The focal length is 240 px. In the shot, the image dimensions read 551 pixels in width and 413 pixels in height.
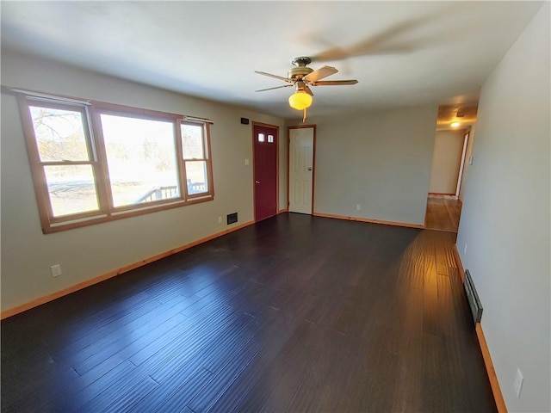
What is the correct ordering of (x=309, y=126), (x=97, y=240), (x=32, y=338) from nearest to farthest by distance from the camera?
(x=32, y=338) < (x=97, y=240) < (x=309, y=126)

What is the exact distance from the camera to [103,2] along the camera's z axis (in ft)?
4.53

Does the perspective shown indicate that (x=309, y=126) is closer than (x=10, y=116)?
No

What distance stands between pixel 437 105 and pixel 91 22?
15.9 ft

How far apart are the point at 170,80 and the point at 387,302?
340cm

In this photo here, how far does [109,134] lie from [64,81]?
606 mm

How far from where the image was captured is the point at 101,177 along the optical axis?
2732 millimetres

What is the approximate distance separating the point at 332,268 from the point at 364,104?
284 cm

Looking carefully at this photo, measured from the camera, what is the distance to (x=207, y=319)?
216 centimetres

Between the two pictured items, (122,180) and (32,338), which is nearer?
(32,338)

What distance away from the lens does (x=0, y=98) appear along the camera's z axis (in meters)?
2.01

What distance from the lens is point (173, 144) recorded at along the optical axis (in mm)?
3549

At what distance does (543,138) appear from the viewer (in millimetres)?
1264

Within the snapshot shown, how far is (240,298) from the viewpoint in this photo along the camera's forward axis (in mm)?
2465

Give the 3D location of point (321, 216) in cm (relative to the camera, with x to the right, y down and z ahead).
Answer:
(110, 24, 576)

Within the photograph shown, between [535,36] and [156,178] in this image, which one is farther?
[156,178]

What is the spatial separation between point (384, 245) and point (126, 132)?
4.01 m

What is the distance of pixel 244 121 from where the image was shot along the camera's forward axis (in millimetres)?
4609

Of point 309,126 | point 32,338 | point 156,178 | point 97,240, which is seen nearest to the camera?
point 32,338

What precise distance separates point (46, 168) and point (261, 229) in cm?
322

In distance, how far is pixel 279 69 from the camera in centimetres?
246

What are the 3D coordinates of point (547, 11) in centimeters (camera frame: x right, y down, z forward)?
(152, -109, 134)

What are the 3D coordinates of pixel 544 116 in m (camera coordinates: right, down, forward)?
(1.42, -0.48, 1.27)
